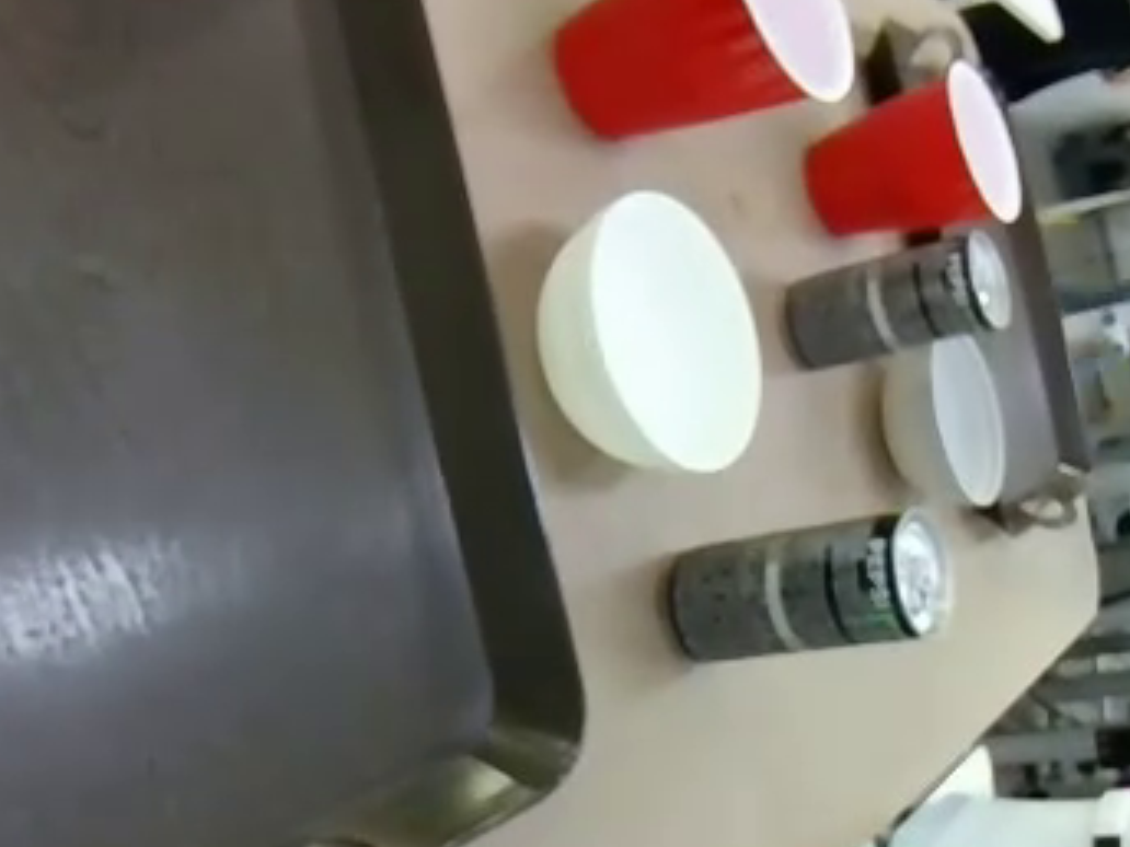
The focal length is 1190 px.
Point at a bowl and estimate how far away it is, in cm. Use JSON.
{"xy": [652, 366], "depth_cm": 43.4}
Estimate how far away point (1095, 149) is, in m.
4.00
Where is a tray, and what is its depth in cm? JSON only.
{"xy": [96, 566], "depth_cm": 29.7}
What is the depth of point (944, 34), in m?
0.87
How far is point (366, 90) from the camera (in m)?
0.39
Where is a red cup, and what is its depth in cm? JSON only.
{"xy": [724, 24], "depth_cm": 43.3}
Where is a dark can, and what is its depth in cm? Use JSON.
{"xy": [855, 582], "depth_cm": 44.6}
